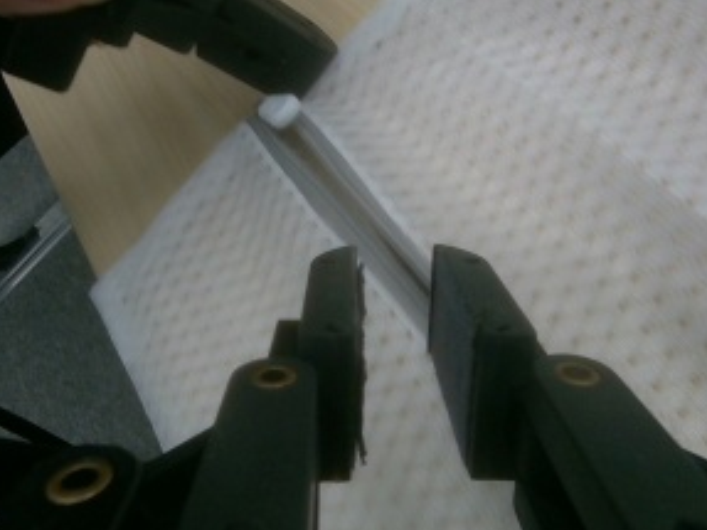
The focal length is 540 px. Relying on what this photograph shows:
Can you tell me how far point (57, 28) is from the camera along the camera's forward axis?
0.14 m

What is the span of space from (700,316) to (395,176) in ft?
0.28

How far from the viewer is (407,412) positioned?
0.14 m

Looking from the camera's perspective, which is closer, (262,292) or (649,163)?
(649,163)

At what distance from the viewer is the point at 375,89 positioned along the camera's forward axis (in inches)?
6.82

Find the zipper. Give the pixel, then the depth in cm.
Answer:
(343, 191), 16.6 cm

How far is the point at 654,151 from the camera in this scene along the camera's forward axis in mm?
136

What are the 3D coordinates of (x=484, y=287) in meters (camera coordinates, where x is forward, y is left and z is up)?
(0.081, -0.020, -0.003)

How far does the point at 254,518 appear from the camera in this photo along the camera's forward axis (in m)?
0.05

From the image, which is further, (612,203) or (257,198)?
(257,198)

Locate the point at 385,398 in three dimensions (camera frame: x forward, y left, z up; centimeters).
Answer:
(14.5, -0.9, -3.6)

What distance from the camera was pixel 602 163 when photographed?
14.0 centimetres

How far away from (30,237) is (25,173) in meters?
0.20

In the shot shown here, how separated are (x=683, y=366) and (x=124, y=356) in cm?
16.2

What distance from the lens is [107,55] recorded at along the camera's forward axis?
0.776ft

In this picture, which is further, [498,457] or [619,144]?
[619,144]

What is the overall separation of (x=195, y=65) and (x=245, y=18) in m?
0.07

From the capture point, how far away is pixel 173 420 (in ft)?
0.54
